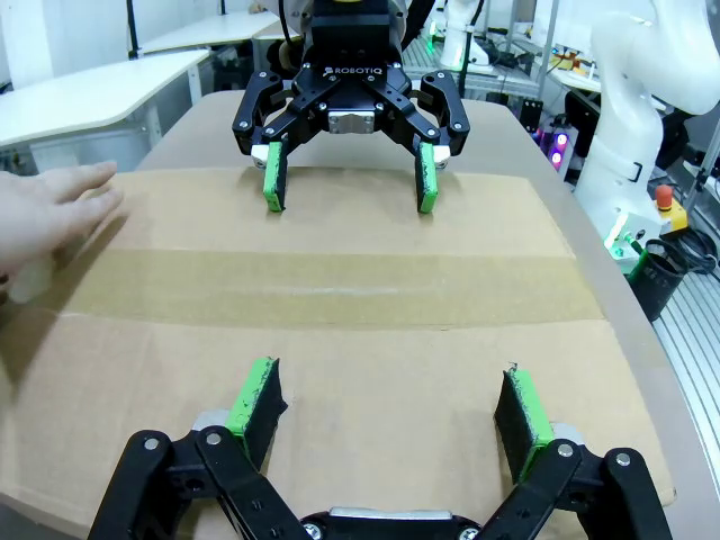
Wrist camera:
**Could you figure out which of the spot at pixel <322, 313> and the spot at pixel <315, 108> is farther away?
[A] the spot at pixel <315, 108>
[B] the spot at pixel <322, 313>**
A

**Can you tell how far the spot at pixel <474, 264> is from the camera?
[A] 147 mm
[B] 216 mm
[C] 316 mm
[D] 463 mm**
B

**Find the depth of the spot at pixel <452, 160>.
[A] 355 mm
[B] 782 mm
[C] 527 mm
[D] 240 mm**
C

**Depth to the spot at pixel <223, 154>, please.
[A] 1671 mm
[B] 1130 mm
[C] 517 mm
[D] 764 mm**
C

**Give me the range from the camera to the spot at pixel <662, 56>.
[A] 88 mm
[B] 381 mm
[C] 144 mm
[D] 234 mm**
B

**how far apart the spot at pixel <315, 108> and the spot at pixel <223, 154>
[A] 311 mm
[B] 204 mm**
A

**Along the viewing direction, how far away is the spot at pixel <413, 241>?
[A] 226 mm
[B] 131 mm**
A

